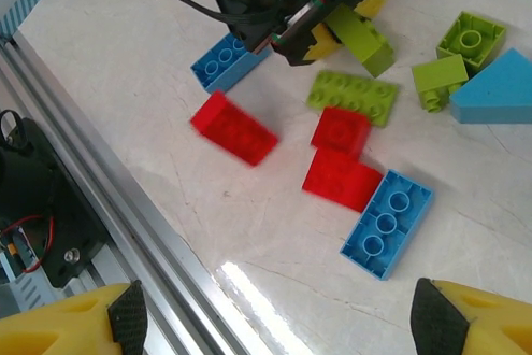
If the blue brick near x=391, y=217 were spun around to face directly away from the red lego near x=219, y=121, which side of the picture would it be facing, right or left?
Answer: right
If the arm picks up objects in order from the left of the image to the right, which does it grab first, the red lego near x=219, y=121 or the blue brick near x=391, y=217?
Answer: the red lego
